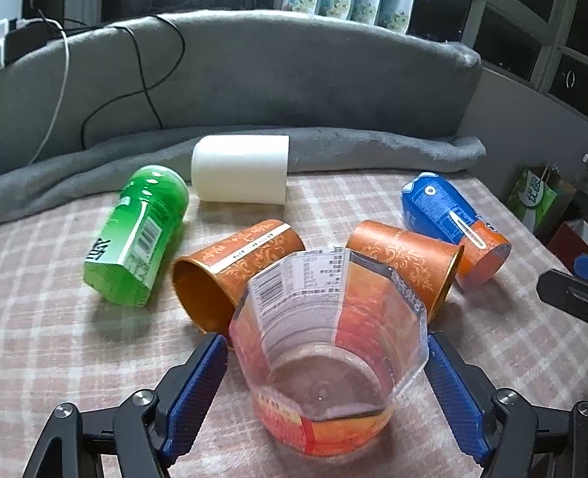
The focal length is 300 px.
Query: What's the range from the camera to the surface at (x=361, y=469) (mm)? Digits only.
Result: 143
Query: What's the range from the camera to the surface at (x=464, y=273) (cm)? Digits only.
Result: 23.3
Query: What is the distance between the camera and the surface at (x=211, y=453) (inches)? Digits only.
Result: 5.7
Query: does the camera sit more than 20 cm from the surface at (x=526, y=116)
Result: yes
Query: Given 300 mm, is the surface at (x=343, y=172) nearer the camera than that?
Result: no
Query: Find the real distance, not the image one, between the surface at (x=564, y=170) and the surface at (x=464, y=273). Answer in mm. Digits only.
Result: 816
